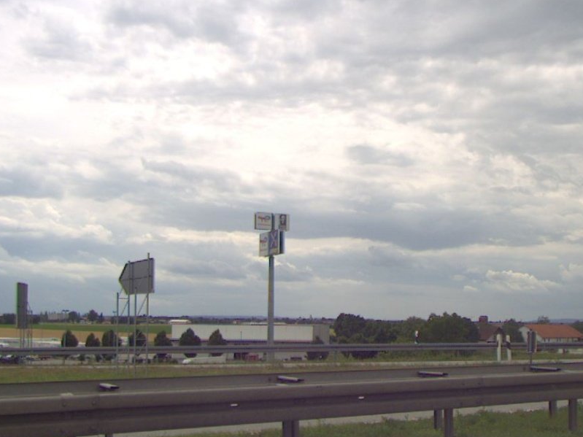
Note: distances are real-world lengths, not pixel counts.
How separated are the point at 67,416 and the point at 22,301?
30108mm

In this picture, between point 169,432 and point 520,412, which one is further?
point 520,412

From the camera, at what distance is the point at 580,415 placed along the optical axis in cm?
901

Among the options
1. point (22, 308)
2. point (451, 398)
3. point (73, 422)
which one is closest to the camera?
point (73, 422)

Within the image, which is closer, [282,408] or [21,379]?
[282,408]

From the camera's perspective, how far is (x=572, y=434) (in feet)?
25.0

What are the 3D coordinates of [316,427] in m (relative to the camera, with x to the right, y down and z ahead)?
(0.28, 2.28, 7.99)

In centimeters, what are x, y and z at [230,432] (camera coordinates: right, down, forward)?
(-67, 226, 770)

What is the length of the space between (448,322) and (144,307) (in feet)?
103

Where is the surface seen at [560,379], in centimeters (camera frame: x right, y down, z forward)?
(312, 179, 812)

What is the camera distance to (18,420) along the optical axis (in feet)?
17.0

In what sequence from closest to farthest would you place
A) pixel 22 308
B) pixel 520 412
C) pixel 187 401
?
1. pixel 187 401
2. pixel 520 412
3. pixel 22 308

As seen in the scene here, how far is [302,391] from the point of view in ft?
20.8

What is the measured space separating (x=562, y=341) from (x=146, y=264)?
2330 centimetres

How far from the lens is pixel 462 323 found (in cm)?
4723

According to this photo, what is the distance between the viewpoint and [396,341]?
1292 inches

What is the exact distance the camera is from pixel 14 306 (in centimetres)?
3212

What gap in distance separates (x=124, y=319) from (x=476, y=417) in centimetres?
1516

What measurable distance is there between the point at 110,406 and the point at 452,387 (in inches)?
141

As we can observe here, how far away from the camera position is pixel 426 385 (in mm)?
7137

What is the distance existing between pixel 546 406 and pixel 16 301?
2785 centimetres

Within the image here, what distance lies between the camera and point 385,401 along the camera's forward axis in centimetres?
680

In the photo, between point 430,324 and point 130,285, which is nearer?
point 130,285
